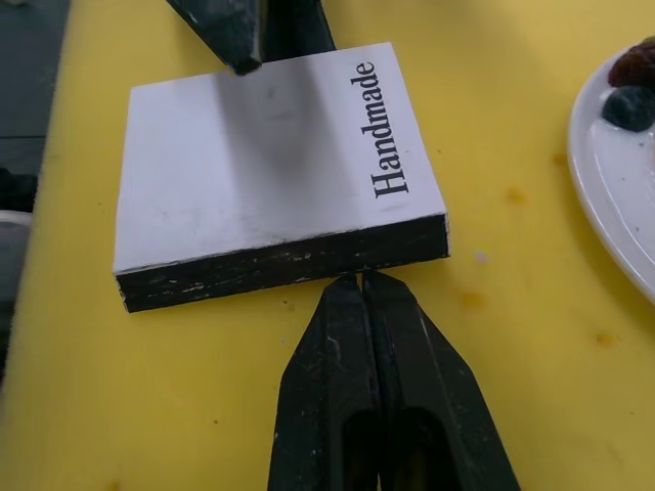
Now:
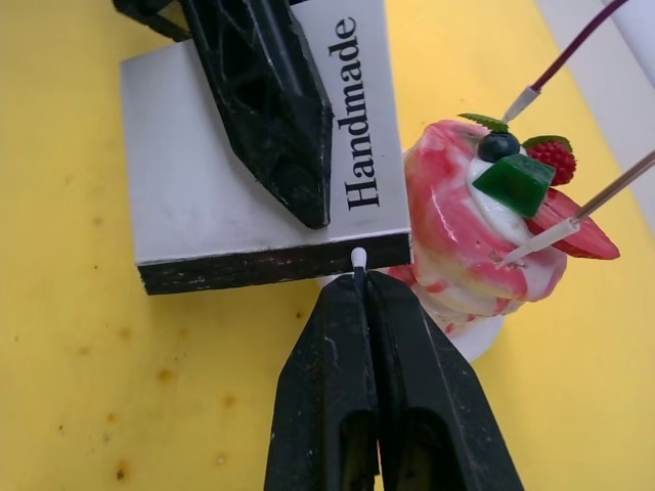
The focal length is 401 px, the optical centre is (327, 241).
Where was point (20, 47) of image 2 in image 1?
[162, 60]
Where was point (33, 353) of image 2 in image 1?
[232, 450]
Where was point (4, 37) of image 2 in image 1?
[146, 55]
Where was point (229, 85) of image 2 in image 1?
moved
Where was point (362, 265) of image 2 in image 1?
moved
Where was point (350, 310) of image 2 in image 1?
on the gripper
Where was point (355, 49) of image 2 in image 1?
moved
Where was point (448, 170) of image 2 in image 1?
out of view
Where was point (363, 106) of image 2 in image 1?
moved
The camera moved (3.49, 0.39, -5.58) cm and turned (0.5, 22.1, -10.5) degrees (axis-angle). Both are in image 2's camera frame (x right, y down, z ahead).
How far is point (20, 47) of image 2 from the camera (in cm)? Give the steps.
Match in image 1: (162, 60)
Lens distortion: small
Without the rotation = (162, 60) rotated by (-0.5, -22.1, 10.5) degrees = (-12, -34)
Disparity in y = -34 − 47 = -81 px
Pixels from centre = -34 − 241 = -275 px
Depth = (focal length × move down − pixels from centre × move ahead) / disparity = (401 × 0.39 − (-275) × (-5.58)) / (-81) = (156.39 − 1534.5) / (-81) = -1378.11 / (-81) = 17.0 cm
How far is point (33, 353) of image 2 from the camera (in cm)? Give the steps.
Match in image 1: (232, 450)
Lens distortion: small
Without the rotation = (232, 450) rotated by (-0.5, -22.1, 10.5) degrees = (-8, 459)
Disparity in y = 459 − 353 = 106 px
Pixels from centre = 459 − 241 = 218 px
Depth = (focal length × move down − pixels from centre × move ahead) / disparity = (401 × 0.39 − 218 × (-5.58)) / 106 = (156.39 − (-1216.44)) / 106 = 1372.83 / 106 = 13.0 cm
